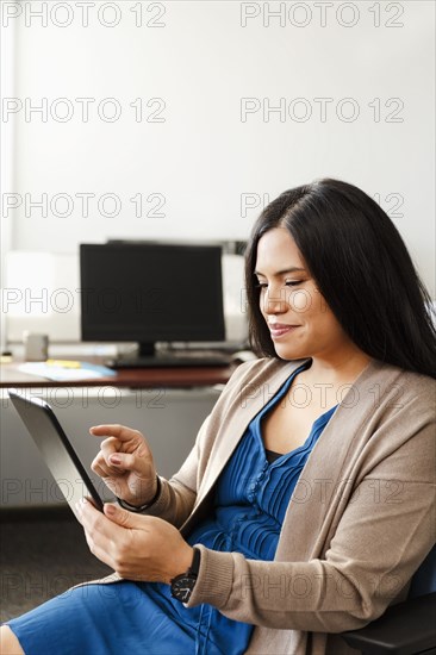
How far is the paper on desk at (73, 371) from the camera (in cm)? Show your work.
Endpoints: (18, 371), (114, 372)
Actual size ≈ 38.2 cm
Size in the image = sqrt((114 - 18)^2 + (372 - 371)^2) = 96 px
Focal length ≈ 880 px
Distance from the camera = focal length * actual size / size in the image = 880 * 38.2 / 96 = 350.2 cm
